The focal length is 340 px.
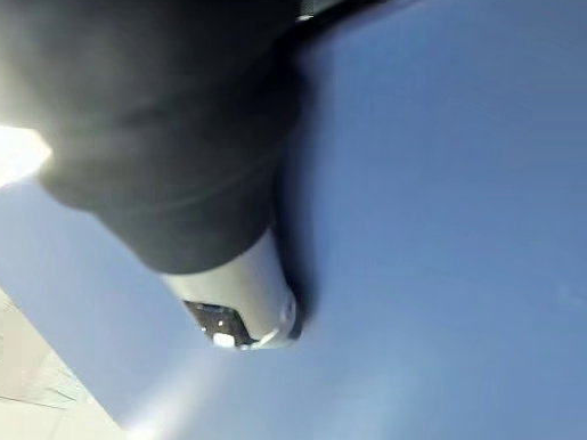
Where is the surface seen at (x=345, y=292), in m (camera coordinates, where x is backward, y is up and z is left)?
(-0.097, -0.020, -0.015)

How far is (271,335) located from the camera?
95 millimetres

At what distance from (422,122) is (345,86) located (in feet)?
0.059

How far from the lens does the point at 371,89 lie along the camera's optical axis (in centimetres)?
7.3

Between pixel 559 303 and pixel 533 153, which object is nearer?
pixel 533 153

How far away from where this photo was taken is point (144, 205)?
0.232 ft

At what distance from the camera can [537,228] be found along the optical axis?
80 mm

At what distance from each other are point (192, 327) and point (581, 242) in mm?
119

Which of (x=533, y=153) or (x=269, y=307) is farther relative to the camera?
(x=269, y=307)

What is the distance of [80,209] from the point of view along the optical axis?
0.072 m

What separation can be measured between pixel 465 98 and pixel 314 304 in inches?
2.62

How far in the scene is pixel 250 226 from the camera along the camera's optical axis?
3.10 inches

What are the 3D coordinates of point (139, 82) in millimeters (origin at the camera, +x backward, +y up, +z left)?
(-55, 22, 24)

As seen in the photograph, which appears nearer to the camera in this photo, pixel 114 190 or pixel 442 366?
pixel 114 190

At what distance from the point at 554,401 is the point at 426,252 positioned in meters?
0.081

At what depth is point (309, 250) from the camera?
3.75 inches

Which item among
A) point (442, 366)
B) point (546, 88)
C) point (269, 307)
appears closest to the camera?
point (546, 88)

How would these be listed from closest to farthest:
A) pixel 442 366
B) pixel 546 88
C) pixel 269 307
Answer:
pixel 546 88 < pixel 269 307 < pixel 442 366

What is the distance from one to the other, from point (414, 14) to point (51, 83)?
0.064 m

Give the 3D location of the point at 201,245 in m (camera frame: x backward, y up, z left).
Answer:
(-0.077, -0.006, 0.021)

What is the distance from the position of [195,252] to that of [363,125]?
47mm

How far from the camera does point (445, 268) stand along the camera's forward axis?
0.095 metres

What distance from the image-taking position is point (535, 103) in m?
0.066
